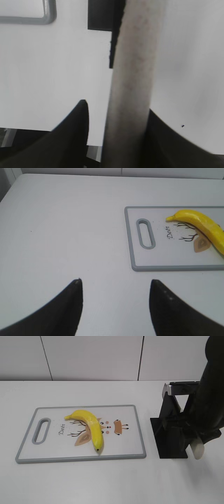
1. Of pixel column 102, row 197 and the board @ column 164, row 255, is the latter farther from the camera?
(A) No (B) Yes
A
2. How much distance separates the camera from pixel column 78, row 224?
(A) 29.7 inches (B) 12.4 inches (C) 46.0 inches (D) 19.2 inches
D
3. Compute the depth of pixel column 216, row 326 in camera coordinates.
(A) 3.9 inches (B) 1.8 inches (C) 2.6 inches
C
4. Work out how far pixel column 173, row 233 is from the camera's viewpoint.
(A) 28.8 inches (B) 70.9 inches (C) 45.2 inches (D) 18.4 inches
D
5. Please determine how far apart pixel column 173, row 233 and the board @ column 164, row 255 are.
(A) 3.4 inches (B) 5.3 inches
A
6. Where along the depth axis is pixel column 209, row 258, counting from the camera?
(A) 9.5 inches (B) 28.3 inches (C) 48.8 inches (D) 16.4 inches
D
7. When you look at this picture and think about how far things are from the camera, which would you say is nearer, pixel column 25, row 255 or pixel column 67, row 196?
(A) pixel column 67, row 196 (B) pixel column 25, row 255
B
